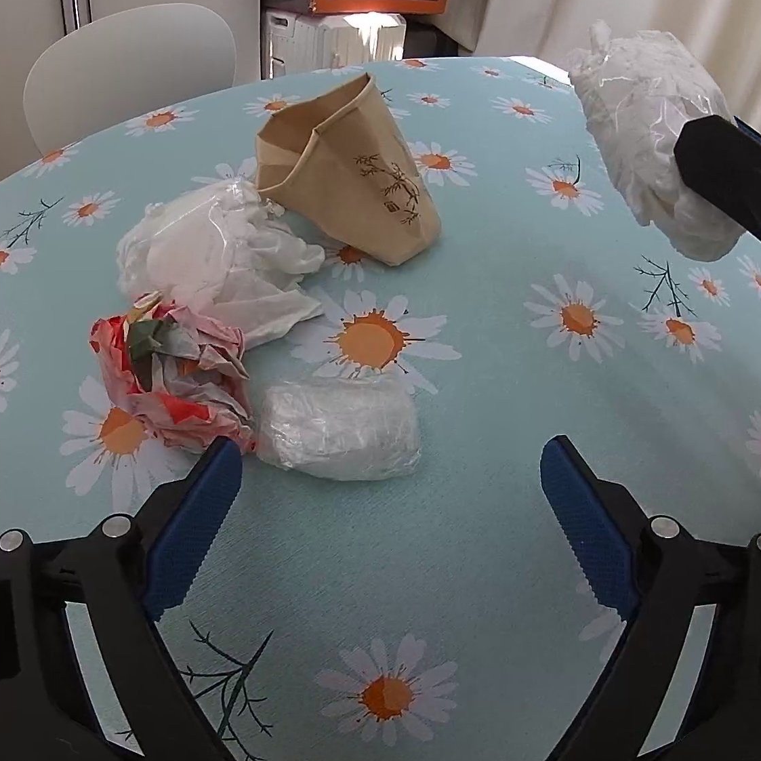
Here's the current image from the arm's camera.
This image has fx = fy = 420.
Q: In image coordinates where y increases downward, which object has the bigger y value: the white tissue wad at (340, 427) or the brown paper cup?
A: the white tissue wad
Q: Suppose the gripper picks items starting from the bottom of the frame and working up. Which of the brown paper cup or the white tissue wad does it pick second?
A: the brown paper cup
